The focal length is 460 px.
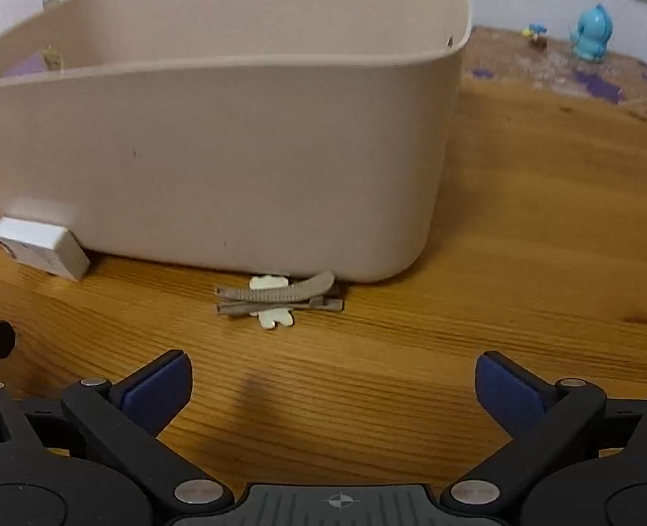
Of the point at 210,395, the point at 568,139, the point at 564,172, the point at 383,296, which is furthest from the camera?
the point at 568,139

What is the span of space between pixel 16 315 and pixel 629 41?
0.716 meters

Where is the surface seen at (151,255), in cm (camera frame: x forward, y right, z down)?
(22.9, -8.8, -0.3)

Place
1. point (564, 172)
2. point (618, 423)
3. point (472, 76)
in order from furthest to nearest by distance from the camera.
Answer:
point (472, 76)
point (564, 172)
point (618, 423)

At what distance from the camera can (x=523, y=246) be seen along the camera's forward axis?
244 mm

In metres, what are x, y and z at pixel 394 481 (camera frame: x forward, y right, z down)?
(0.159, 0.025, 0.081)

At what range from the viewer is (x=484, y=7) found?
0.517 metres

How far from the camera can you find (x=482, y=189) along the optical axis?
28.1 centimetres

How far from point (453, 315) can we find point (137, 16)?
32.6cm

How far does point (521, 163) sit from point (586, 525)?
0.292m

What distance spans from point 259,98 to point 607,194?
0.822ft

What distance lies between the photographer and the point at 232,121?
0.512 ft

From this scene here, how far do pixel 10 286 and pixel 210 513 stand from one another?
0.251 meters

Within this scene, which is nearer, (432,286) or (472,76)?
(432,286)

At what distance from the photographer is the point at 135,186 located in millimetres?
189

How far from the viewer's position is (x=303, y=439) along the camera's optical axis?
6.85 inches

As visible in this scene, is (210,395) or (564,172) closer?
(210,395)

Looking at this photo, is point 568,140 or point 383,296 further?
point 568,140

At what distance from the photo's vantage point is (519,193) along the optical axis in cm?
27.7

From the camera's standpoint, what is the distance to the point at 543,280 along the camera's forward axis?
226 mm

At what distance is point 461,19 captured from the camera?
0.201m

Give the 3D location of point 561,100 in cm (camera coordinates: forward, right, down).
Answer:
(37.6, 21.9, -14.9)

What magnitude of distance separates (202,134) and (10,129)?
0.339 ft
